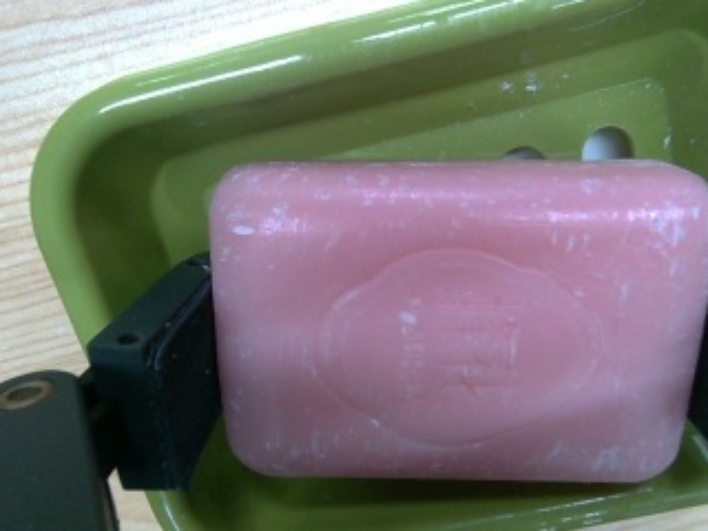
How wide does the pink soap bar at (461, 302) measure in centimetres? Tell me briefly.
Probably around 4.8 cm.
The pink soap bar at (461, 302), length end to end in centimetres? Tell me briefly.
Roughly 7.3 cm at its longest.
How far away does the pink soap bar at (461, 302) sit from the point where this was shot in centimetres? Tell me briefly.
About 7.0 cm from the camera.
